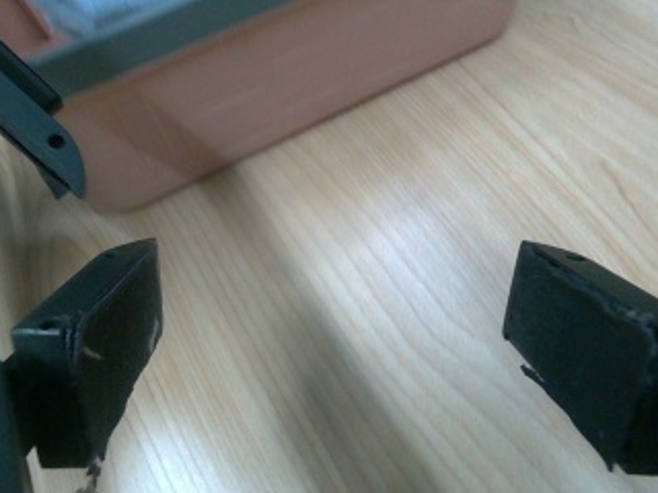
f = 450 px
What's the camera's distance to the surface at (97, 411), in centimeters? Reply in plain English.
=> Seen from the camera, the surface at (97, 411) lies at a depth of 6.3 cm.
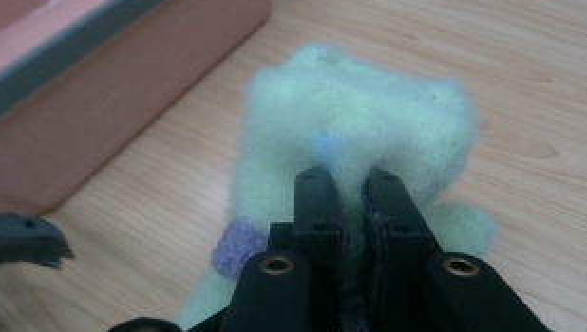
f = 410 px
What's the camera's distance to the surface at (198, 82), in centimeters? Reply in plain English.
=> Seen from the camera, the surface at (198, 82) lies at a depth of 29.8 cm.
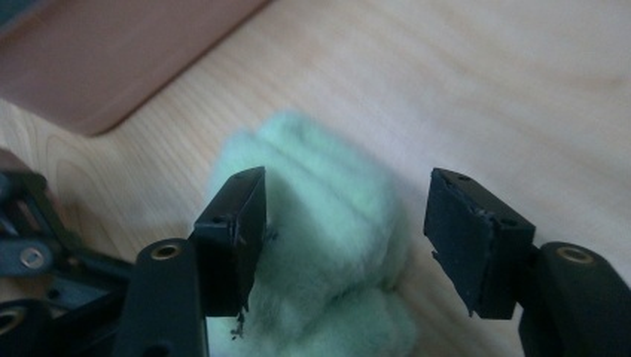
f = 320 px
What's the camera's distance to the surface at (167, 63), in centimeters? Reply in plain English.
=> Seen from the camera, the surface at (167, 63) lies at a depth of 19.8 cm.
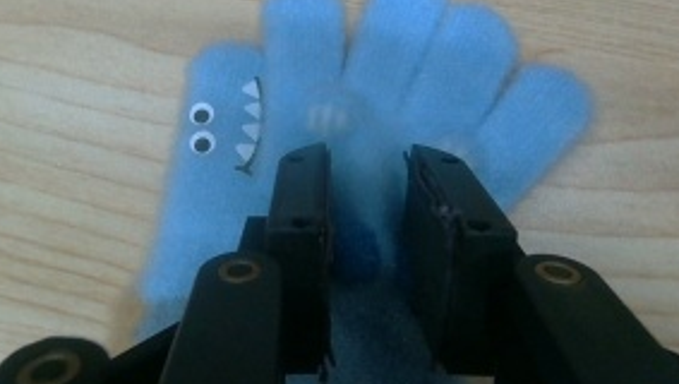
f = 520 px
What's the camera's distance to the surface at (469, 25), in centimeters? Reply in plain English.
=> Seen from the camera, the surface at (469, 25) lies at a depth of 12.8 cm.
